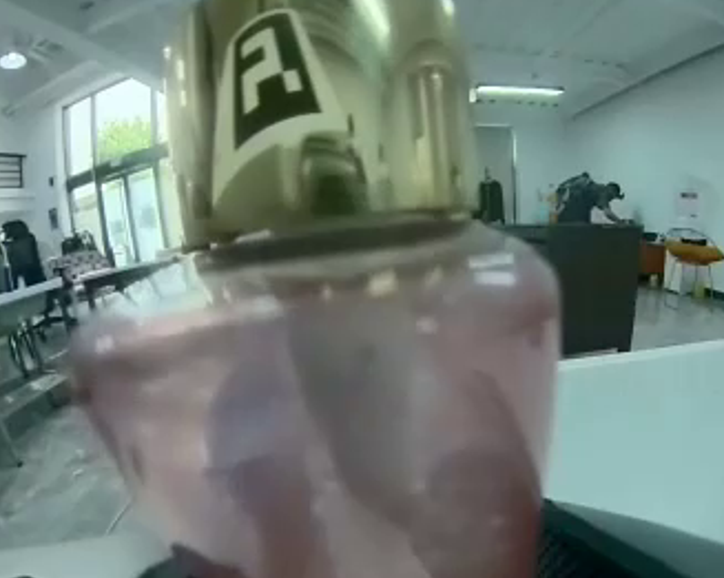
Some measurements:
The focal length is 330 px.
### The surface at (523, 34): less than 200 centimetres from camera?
Nope

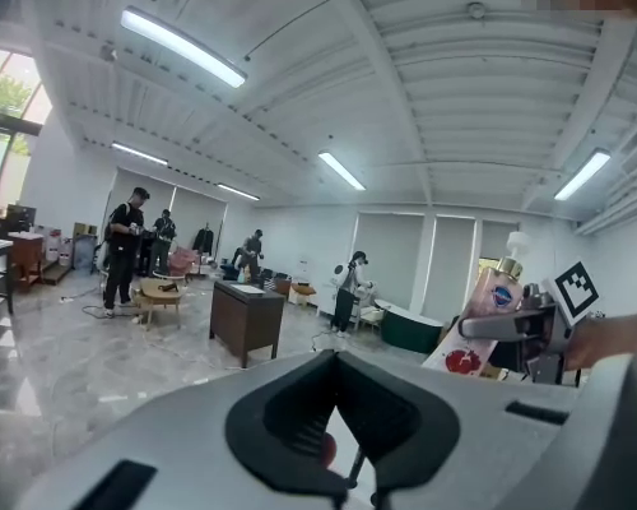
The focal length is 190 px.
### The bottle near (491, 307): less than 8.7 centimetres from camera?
Nope

